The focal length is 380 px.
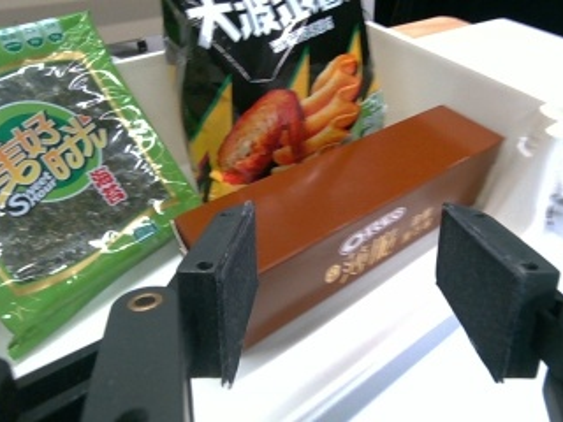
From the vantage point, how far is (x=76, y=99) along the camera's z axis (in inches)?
7.91

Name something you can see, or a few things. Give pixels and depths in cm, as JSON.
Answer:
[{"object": "brown Oreo box", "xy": [349, 218], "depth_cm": 16.8}]

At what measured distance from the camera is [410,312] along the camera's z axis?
0.192 metres

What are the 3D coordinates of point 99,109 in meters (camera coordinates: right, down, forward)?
(-0.095, -0.053, 0.206)

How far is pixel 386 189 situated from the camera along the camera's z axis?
181mm

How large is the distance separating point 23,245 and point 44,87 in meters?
0.078

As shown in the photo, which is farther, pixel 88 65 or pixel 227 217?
pixel 88 65

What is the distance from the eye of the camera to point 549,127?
18.3 cm

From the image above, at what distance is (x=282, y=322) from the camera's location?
18.3cm

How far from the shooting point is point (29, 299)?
6.93 inches

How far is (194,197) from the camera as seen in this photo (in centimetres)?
22.7

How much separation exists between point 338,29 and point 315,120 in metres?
0.050

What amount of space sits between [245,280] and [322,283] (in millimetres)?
100

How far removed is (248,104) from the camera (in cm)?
18.5

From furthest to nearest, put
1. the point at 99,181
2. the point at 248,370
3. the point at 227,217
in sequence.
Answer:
the point at 99,181
the point at 248,370
the point at 227,217

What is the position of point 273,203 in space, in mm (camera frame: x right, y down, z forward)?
(-3, -4, 175)

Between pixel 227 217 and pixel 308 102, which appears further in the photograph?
pixel 308 102

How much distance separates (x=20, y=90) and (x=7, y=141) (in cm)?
2.6
